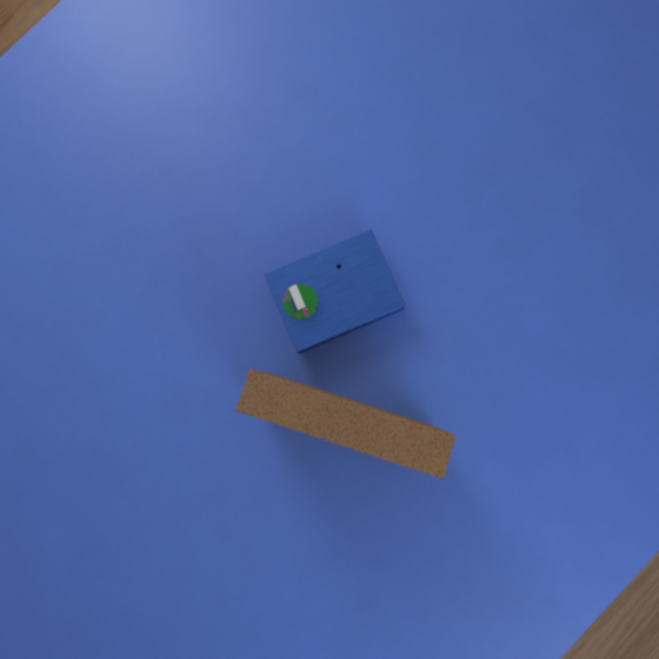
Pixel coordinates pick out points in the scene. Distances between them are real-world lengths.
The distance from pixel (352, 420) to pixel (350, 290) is 8.5 inches.
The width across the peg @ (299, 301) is 1.8 inches.
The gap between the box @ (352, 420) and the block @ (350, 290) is 1.5 inches.
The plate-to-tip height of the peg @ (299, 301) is 0.3 inches.
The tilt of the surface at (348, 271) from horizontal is 0°.
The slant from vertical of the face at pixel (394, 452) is 90°.
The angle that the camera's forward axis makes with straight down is 7°.
